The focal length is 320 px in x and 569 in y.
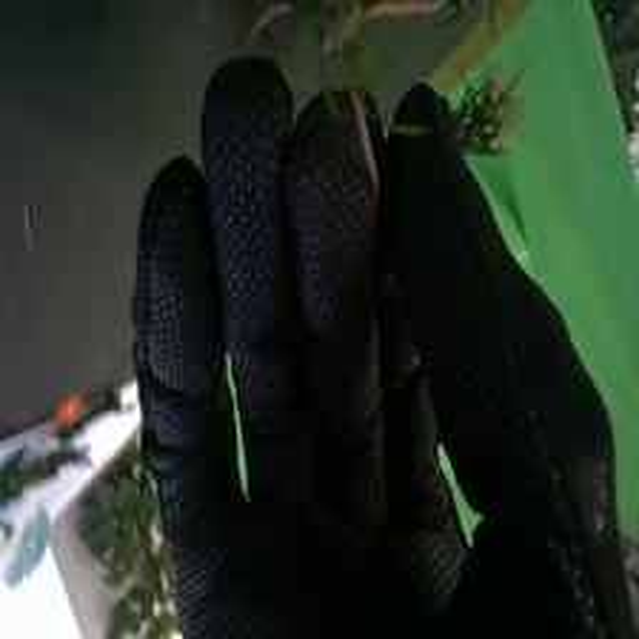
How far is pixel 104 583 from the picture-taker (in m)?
2.733

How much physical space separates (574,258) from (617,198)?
18.5 centimetres

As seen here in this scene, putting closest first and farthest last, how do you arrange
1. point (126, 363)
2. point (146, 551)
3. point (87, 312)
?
point (87, 312), point (126, 363), point (146, 551)

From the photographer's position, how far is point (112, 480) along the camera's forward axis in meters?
2.858

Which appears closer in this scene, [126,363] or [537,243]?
[126,363]

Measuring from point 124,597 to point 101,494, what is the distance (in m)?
0.541

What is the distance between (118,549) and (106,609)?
26.9cm

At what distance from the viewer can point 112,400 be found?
28.1cm

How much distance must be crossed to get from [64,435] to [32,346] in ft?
0.375

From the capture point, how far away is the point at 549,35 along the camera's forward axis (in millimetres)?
1184

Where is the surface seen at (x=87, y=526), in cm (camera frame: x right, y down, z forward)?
(-203.5, 101.6, 275.7)

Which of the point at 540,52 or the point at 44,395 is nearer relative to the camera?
the point at 44,395

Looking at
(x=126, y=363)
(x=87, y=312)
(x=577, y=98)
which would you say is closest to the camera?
(x=87, y=312)

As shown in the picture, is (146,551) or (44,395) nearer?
(44,395)

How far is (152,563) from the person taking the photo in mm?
2872

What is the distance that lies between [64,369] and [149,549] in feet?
10.659

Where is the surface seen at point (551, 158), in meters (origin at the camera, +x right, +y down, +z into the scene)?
(0.854, -0.333, 1.190)

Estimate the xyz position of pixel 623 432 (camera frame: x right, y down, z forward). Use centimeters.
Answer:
(111.1, 23.9, 118.2)

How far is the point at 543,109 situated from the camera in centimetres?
118.9

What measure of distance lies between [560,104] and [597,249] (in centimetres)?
33.2

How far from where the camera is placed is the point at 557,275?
1201 millimetres

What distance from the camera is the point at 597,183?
117.4cm

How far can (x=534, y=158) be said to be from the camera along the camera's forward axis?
1197 millimetres
